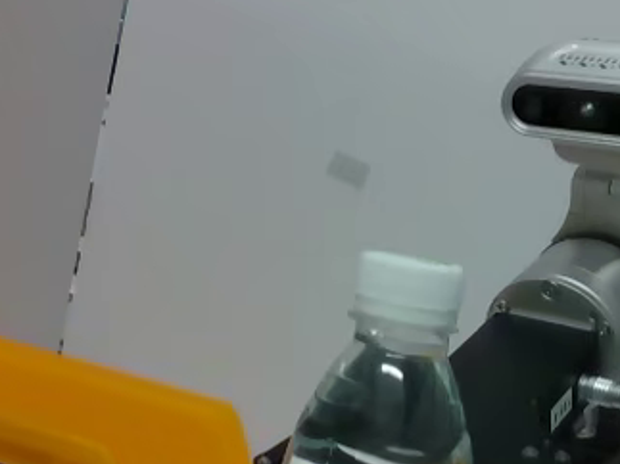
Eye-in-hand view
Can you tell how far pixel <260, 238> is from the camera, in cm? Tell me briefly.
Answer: Pixel <260, 238> is at a depth of 89.3 centimetres.
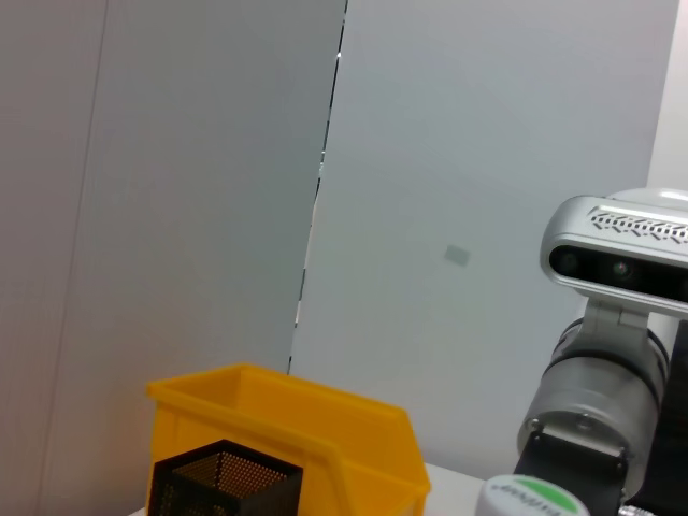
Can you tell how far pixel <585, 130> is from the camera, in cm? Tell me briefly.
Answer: Pixel <585, 130> is at a depth of 77.2 centimetres.
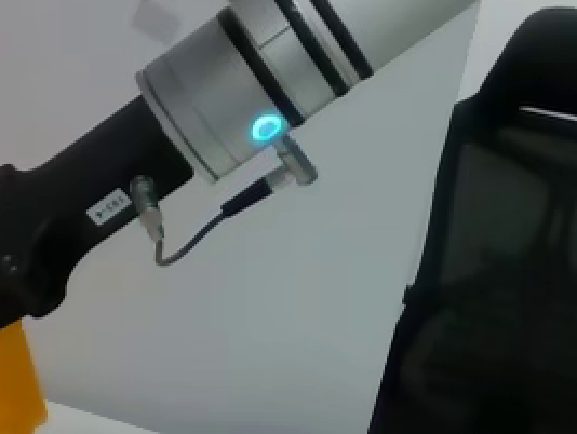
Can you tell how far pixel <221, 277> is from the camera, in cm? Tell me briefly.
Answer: Pixel <221, 277> is at a depth of 87.6 centimetres.
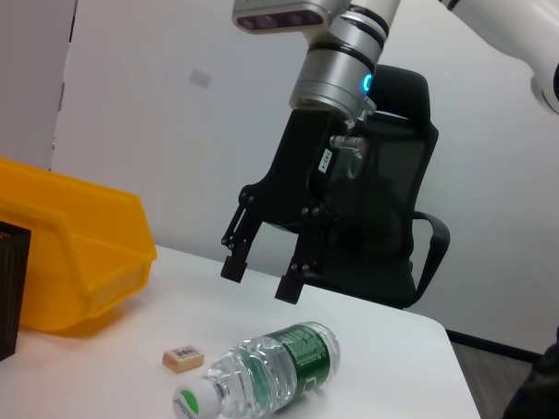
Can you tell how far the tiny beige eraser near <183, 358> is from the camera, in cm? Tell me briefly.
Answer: The tiny beige eraser near <183, 358> is at a depth of 50.3 centimetres.
